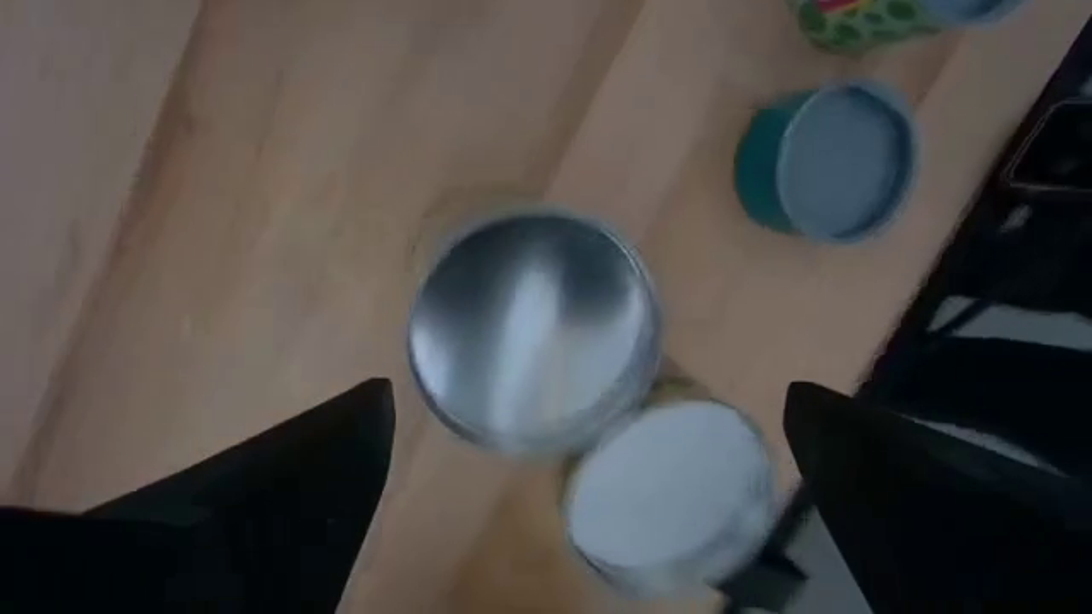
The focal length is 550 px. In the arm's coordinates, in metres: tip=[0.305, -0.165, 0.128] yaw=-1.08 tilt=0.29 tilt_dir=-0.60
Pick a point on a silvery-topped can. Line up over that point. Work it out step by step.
Silvery-topped can: at (533, 330)
Where the gripper would land: (548, 352)
Gap right in the picture: about -0.003 m
Gap up in the picture: about 0.006 m
Picture right, in the arm's axes = (cos(yaw), sin(yaw)) = (cos(-1.08), sin(-1.08)) = (0.471, -0.882)
Picture up, in the arm's axes = (-sin(yaw), cos(yaw)) = (0.882, 0.471)
Move = gap right * picture right + gap up * picture up = -0.003 * (0.471, -0.882) + 0.006 * (0.882, 0.471) = (0.004, 0.005) m
New position = tip + move = (0.305, -0.165) + (0.004, 0.005) = (0.309, -0.160) m
Length of the move = sqrt(0.004^2 + 0.005^2) = 0.006 m
Lined up already (within 0.02 m)? 0.006 < 0.02, so yes
